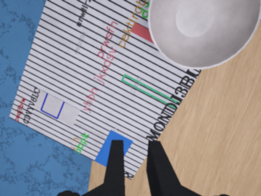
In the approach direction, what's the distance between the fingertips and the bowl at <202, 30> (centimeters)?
31.1 centimeters
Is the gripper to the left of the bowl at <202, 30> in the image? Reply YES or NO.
YES
